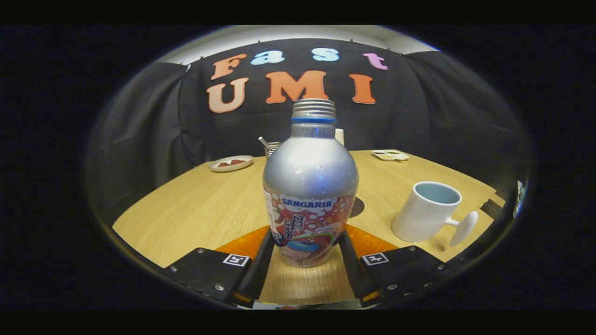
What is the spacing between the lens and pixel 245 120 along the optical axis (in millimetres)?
805

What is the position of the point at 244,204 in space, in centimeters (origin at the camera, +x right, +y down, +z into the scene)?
(-12.4, 7.7, 31.0)

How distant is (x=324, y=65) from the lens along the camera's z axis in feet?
2.112

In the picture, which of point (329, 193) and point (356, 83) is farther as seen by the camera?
point (356, 83)

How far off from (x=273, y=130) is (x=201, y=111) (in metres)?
0.532

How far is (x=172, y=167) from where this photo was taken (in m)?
0.780

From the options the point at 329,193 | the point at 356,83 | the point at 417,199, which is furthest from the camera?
the point at 356,83

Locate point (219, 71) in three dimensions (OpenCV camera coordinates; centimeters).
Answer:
(-52.5, -74.7, 64.2)

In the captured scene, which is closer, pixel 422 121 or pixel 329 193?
pixel 329 193

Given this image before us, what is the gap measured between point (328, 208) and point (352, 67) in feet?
3.132

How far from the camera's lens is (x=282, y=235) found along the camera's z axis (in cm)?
11.1

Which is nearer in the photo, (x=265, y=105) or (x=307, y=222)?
(x=307, y=222)

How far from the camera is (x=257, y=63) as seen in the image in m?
0.637

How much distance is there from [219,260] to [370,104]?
964mm

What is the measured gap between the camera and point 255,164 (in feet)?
1.998

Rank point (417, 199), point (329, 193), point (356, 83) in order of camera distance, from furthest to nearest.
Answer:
point (356, 83)
point (417, 199)
point (329, 193)

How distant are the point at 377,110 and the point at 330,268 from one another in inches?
36.35

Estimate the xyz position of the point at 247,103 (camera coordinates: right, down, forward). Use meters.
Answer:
(-0.313, -0.466, 0.758)

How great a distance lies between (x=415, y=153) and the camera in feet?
2.782

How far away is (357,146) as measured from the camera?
86.0 centimetres

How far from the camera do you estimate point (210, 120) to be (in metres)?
0.802

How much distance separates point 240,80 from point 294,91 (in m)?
0.342

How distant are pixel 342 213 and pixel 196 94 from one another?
115.0cm
